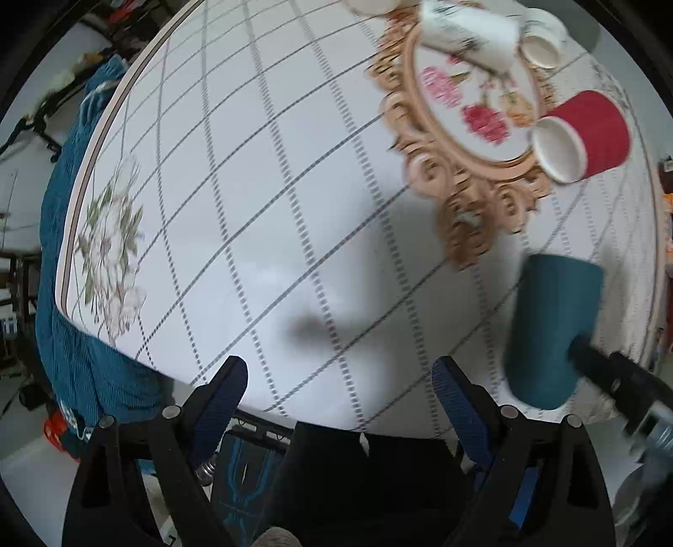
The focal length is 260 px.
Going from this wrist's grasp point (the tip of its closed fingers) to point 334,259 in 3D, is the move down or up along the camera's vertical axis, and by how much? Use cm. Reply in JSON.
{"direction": "up", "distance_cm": 5.3}

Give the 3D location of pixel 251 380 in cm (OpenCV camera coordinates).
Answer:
(-6.6, 7.1, 18.0)

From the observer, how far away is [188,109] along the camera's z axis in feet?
0.551

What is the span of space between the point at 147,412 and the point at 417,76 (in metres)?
1.421

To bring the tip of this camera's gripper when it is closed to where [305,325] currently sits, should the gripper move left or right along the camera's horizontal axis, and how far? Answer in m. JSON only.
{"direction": "left", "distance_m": 0.023}

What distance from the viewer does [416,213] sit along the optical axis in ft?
0.555

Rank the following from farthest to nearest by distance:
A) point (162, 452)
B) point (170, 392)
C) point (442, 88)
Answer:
point (170, 392), point (442, 88), point (162, 452)

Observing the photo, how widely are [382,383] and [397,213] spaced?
121mm

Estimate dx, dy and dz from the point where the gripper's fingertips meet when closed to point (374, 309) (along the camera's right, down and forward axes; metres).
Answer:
(0.025, -0.019, 0.043)

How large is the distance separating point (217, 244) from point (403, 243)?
0.134 m

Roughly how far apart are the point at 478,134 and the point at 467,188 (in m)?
0.056

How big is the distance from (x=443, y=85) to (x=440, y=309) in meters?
0.194

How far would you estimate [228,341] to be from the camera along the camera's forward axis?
0.178 m

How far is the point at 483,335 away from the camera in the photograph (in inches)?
6.81

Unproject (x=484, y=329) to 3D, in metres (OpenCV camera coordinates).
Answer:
(0.111, 0.033, 0.173)

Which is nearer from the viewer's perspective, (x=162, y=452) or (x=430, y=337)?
(x=162, y=452)

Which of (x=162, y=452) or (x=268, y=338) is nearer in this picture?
(x=162, y=452)

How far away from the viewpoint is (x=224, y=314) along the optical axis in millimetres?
177

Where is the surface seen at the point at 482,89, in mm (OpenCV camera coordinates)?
(134, -183, 159)

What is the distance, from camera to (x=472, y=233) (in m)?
0.169

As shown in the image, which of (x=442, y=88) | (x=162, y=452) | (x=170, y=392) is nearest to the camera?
(x=162, y=452)

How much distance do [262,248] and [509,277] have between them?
188 mm

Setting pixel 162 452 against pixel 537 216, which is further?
pixel 537 216

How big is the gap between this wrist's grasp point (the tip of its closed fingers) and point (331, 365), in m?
0.051

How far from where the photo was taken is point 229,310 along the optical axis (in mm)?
176

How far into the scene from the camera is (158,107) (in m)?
0.168

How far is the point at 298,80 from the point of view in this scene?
0.539 ft
